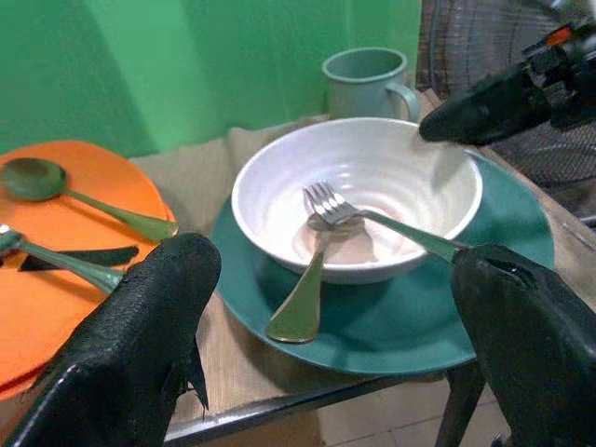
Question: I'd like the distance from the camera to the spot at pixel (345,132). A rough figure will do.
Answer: 12 inches

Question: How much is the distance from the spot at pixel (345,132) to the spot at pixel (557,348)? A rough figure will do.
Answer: 10 inches

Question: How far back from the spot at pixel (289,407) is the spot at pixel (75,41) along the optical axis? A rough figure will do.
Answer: 6 inches

